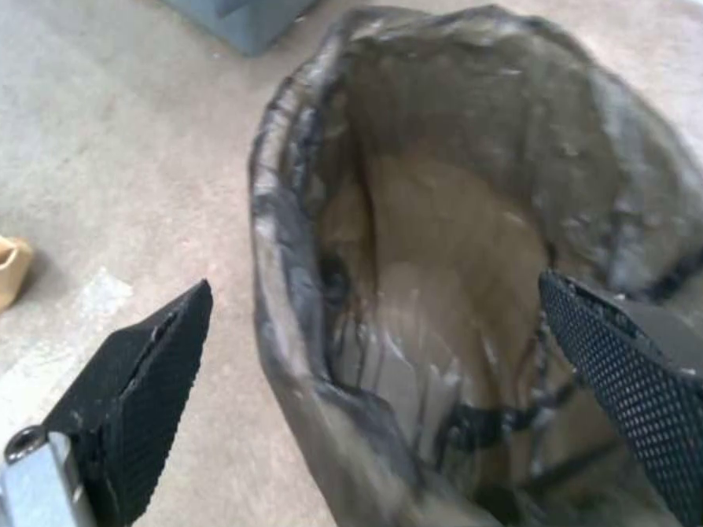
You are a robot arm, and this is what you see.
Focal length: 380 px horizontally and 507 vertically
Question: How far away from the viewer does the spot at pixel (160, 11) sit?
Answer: The spot at pixel (160, 11) sits about 646 mm away.

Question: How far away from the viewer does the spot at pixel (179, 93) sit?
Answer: The spot at pixel (179, 93) sits about 568 mm away.

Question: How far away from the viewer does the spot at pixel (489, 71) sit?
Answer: The spot at pixel (489, 71) sits about 271 mm away.

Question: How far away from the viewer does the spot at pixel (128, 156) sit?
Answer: The spot at pixel (128, 156) sits about 501 mm away.

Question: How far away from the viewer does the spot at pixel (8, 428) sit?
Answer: The spot at pixel (8, 428) sits about 346 mm away.

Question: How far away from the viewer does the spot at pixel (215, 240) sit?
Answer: The spot at pixel (215, 240) sits about 463 mm away.

